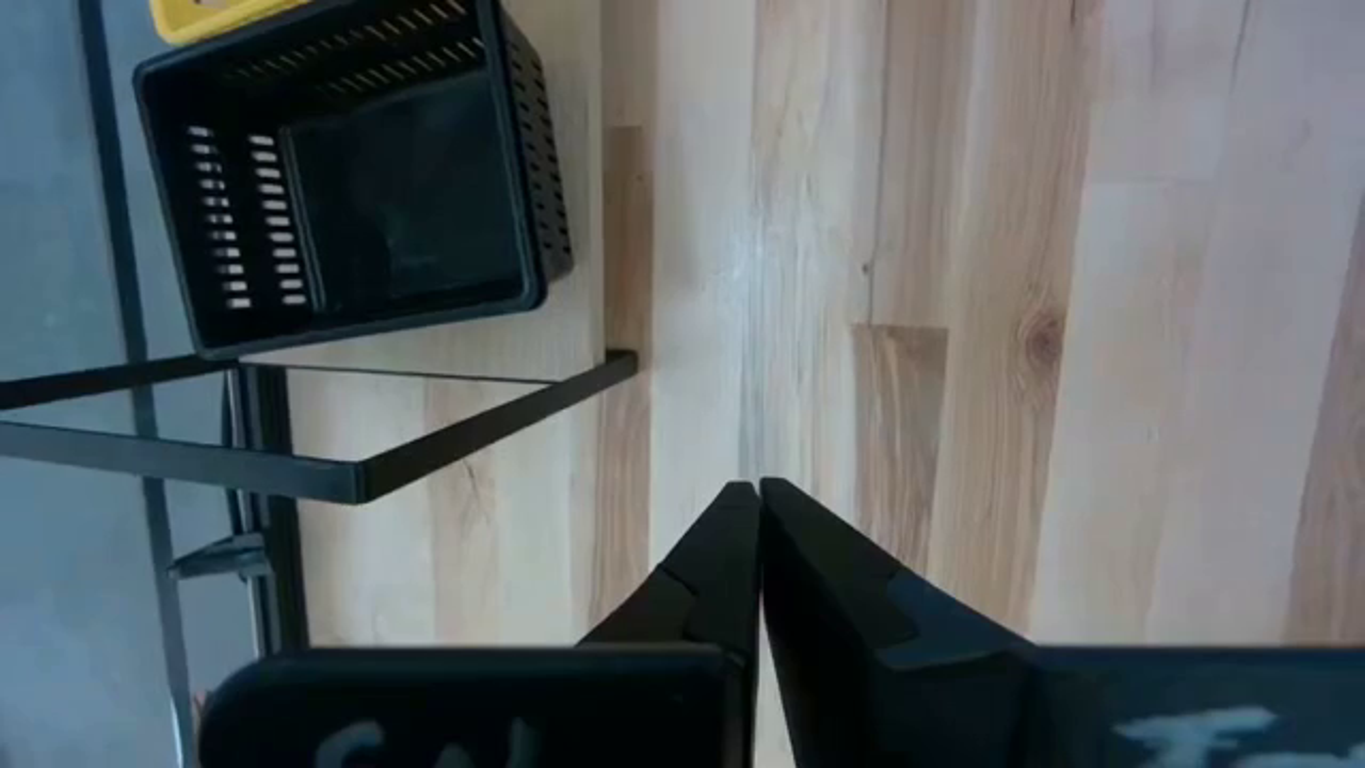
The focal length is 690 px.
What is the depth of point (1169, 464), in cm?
27.1
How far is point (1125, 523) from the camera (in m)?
0.280
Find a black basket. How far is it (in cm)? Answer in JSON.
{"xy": [348, 126], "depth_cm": 30.1}
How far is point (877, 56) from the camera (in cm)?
27.9
